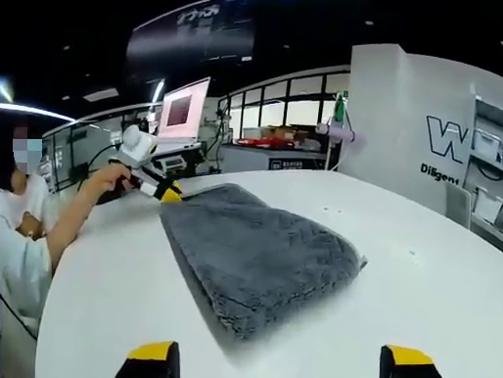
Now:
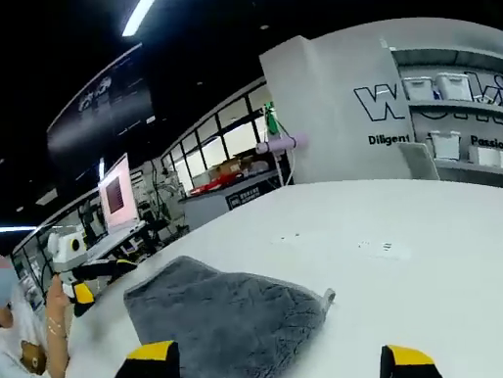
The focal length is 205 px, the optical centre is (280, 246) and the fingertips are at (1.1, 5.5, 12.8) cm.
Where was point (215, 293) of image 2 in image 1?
[266, 220]
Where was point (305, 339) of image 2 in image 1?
[343, 280]
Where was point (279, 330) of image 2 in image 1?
[324, 264]
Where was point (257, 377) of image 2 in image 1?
[301, 290]
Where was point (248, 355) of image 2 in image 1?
[294, 273]
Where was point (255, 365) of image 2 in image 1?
[301, 281]
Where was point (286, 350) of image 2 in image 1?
[328, 280]
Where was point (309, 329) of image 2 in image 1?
[348, 274]
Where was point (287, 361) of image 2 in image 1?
[326, 289]
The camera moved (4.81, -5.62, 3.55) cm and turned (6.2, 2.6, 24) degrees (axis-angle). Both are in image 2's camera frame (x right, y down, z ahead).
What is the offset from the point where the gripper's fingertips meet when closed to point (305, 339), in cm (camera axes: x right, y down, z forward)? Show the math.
In image 1: (343, 280)
Lens distortion: too large to triangulate
Depth by eye ≈ 18.0 cm
Right of the camera ≈ 2.4 cm
Down from the camera ≈ 8.8 cm
Offset = (right, down, depth) - fingertips = (2.4, 8.8, 18.0) - (1.1, 5.5, 12.8) = (1.3, 3.3, 5.2) cm
Would the fingertips close on that exact spot? no
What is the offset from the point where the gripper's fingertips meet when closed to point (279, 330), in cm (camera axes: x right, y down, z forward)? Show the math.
In image 1: (324, 264)
Lens distortion: too large to triangulate
Depth by eye ≈ 18.5 cm
Right of the camera ≈ -0.1 cm
Down from the camera ≈ 8.0 cm
Offset = (right, down, depth) - fingertips = (-0.1, 8.0, 18.5) - (1.1, 5.5, 12.8) = (-1.2, 2.5, 5.7) cm
Would the fingertips close on that exact spot? no
